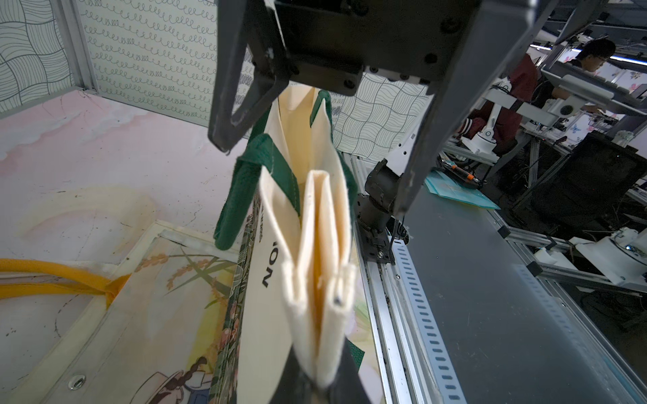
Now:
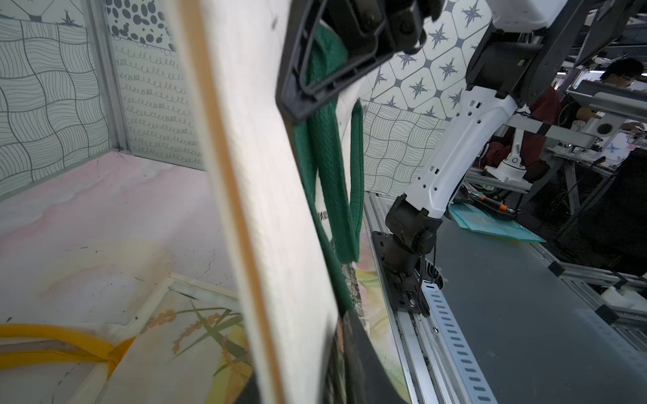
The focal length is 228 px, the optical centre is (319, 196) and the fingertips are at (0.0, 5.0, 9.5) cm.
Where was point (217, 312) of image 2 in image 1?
[206, 259]
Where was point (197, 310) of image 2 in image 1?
[187, 255]
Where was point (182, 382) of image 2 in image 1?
[177, 313]
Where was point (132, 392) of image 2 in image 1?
[131, 319]
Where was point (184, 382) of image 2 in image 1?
[179, 312]
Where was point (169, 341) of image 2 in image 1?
[163, 279]
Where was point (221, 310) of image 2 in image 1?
[210, 257]
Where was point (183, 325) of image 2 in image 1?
[175, 267]
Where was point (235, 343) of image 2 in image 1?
[223, 284]
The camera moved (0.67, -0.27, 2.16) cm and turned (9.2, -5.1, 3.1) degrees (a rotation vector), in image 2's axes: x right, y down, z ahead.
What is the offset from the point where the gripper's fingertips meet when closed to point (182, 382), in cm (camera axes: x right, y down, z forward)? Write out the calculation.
Same point in image 1: (177, 313)
Lens distortion: small, but non-square pixels can throw off triangulation
Estimated depth: about 24.3 cm
Right of the camera: about -14.6 cm
Down from the camera: about 18.8 cm
From the fingertips = (right, down, depth) - fingertips = (-14.6, 18.8, 24.3) - (0.0, 5.0, 9.5) = (-14.6, 13.8, 14.8) cm
If I closed now, would that point be between the fingertips? no
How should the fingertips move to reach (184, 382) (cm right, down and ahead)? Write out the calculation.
Same point in image 1: (179, 312)
Lens distortion: small, but non-square pixels can throw off triangulation
Estimated depth: about 24.4 cm
Right of the camera: about -14.4 cm
Down from the camera: about 18.8 cm
From the fingertips = (right, down, depth) - fingertips = (-14.4, 18.8, 24.4) - (0.0, 5.0, 9.5) = (-14.4, 13.8, 14.9) cm
If I closed now, would that point be between the fingertips? no
